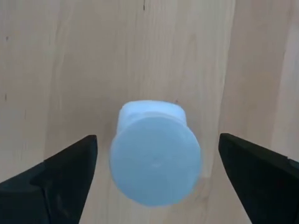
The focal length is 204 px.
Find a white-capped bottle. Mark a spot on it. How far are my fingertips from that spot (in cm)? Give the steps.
Where the fingertips would meet: at (162, 145), depth ≈ 10.9 cm
White-capped bottle: at (154, 160), depth ≈ 8.3 cm
Forward = object depth − fingertip depth = 8.3 − 10.9 = -2.6 cm
Right of the fingertips ≈ -0.6 cm
Down from the fingertips ≈ 0.1 cm
Distance = √(forward² + right² + down²) = √((-2.6)² + (-0.6)² + 0.1²) = 2.7 cm
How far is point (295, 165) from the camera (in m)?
0.072
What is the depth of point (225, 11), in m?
0.165
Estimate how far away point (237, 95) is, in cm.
16.9
